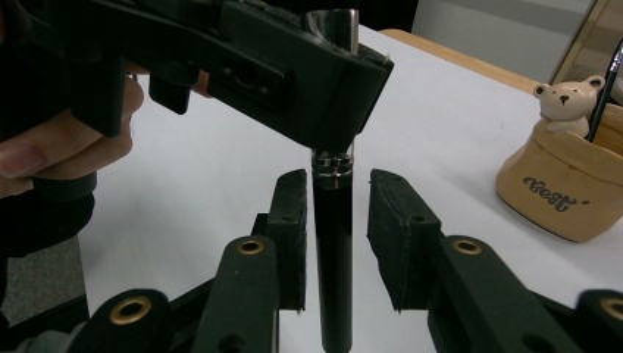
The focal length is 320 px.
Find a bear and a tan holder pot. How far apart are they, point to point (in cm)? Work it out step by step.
Bear: at (567, 99), depth ≈ 19.6 cm
Tan holder pot: at (559, 181), depth ≈ 21.5 cm
Offset across the image ≈ 5.2 cm
Depth offset = 21.5 - 19.6 = 1.9 cm
Distance = √(offset across the image² + depth offset²) = √(5.2² + 1.9²) = 5.5 cm
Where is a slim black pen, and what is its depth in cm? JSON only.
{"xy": [595, 122], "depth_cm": 22.5}
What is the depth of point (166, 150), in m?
0.313
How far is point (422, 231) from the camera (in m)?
0.073
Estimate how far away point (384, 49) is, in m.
0.513
